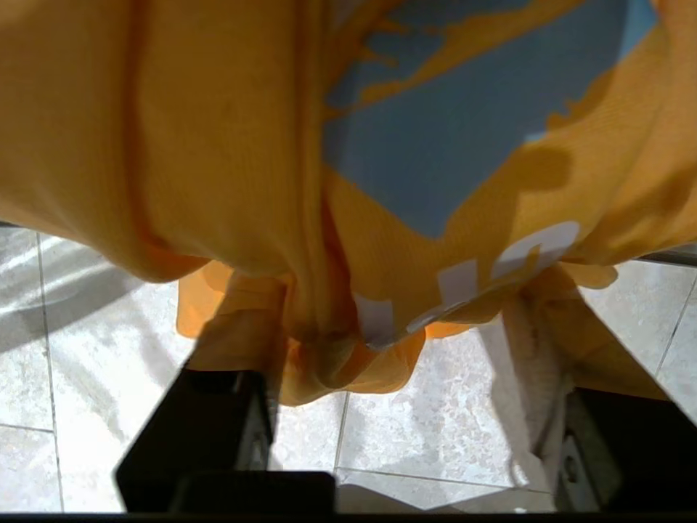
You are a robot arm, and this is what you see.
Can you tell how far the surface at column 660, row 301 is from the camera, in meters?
0.492 m.
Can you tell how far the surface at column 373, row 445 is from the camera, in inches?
22.1 in.
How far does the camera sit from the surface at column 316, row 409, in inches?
21.7 in.
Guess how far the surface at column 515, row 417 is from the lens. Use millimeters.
548 mm.
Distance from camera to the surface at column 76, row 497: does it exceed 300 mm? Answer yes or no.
Yes.
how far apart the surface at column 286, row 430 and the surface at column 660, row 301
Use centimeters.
44.3 cm.
